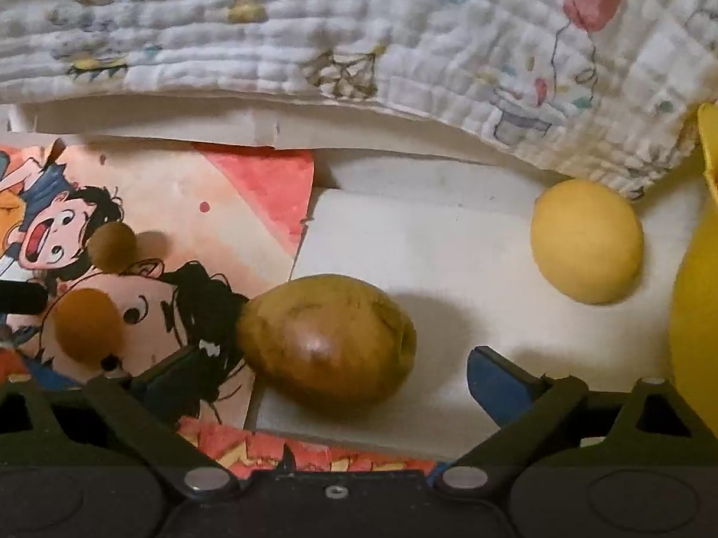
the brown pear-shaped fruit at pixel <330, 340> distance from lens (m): 0.140
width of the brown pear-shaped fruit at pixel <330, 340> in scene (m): 0.059
